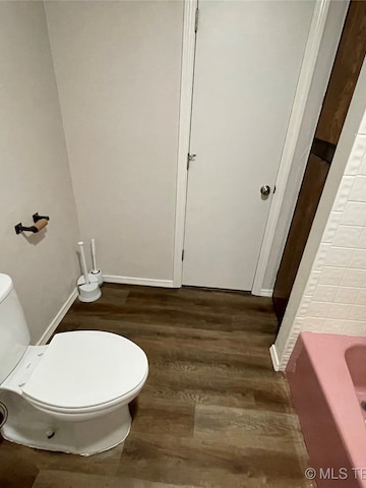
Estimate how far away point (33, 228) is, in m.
1.370
